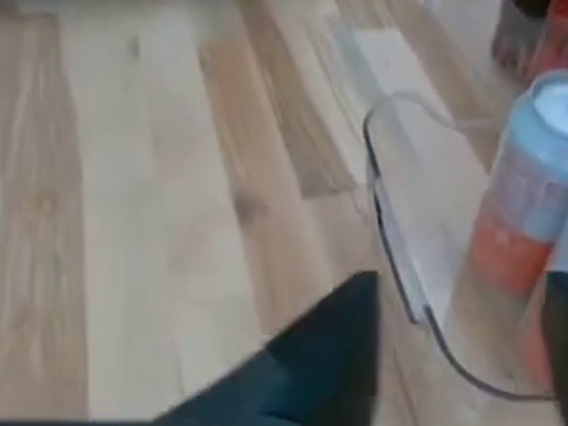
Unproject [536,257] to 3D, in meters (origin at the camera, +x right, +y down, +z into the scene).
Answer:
(0.133, 0.024, 0.308)

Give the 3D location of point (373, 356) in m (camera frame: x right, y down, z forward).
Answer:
(0.014, 0.022, 0.093)

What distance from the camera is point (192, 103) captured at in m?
0.47

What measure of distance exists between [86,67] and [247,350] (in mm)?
283

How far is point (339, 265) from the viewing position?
0.37m

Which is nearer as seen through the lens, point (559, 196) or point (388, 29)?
point (559, 196)

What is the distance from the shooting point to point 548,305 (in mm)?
97

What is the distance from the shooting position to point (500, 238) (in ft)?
1.05

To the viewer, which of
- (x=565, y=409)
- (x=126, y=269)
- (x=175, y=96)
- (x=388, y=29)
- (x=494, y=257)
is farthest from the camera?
(x=388, y=29)

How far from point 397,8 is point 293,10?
3.86 inches

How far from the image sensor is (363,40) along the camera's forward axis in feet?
1.75

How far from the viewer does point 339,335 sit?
7.9 centimetres

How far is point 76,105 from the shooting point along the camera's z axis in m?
0.47

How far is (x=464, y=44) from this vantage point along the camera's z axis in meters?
0.53

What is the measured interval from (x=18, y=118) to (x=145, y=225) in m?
0.14

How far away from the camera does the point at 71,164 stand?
17.08 inches

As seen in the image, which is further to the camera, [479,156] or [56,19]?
[56,19]

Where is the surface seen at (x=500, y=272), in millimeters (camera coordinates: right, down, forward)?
(123, 34, 335)

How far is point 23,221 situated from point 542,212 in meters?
0.30

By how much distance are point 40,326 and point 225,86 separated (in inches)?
8.80

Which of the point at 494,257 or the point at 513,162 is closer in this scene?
the point at 513,162

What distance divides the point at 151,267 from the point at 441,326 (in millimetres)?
170

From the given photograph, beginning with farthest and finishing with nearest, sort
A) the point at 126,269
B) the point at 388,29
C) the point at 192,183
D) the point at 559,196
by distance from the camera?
the point at 388,29 > the point at 192,183 > the point at 126,269 > the point at 559,196
